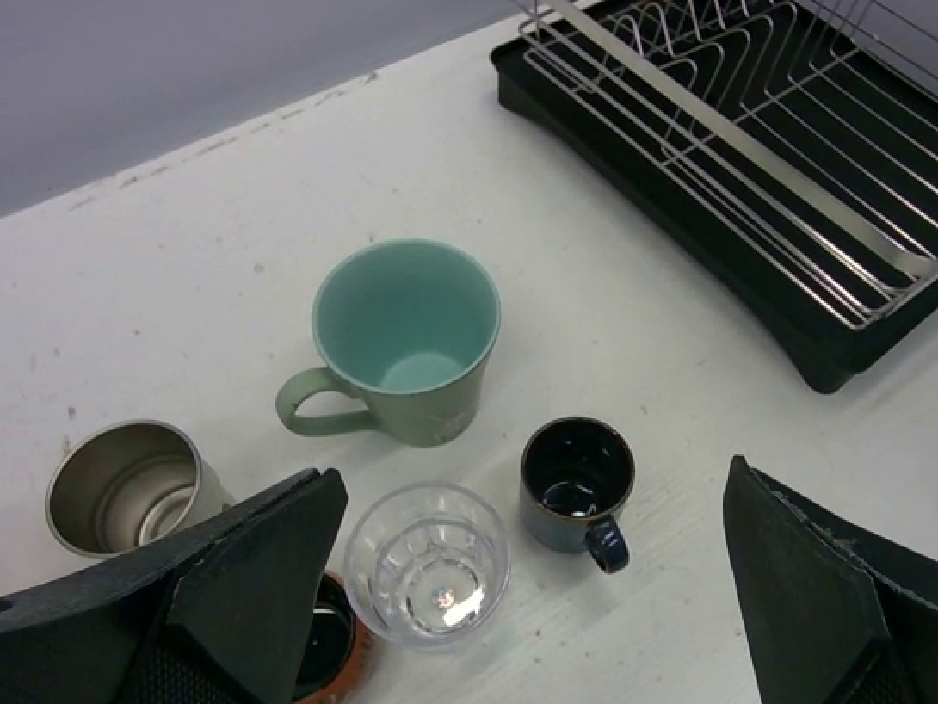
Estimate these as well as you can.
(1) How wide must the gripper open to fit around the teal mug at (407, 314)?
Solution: 10 centimeters
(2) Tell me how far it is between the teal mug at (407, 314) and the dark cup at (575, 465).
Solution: 15 centimeters
